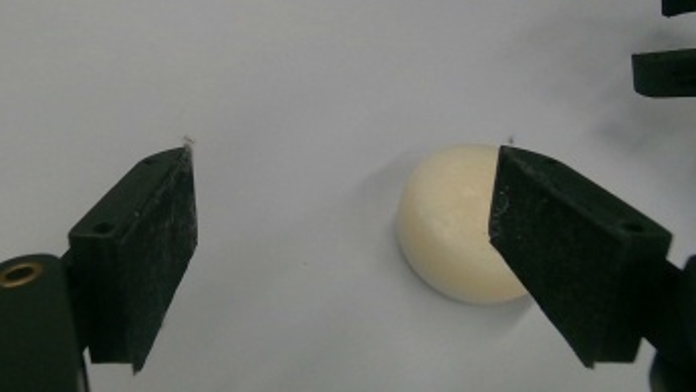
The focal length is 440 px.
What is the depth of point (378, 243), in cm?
20.2
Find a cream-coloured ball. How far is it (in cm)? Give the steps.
Location: (450, 255)
Edge pixels: (439, 152), (469, 302)
Span in the image = √((469 − 439)² + (302 − 152)²) = 153 px
Actual span ≈ 6.3 cm
Depth = focal length × actual span ÷ span in the image = 440 × 6.3 ÷ 153 = 18.1 cm
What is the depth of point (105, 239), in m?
0.07
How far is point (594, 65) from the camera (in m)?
0.28
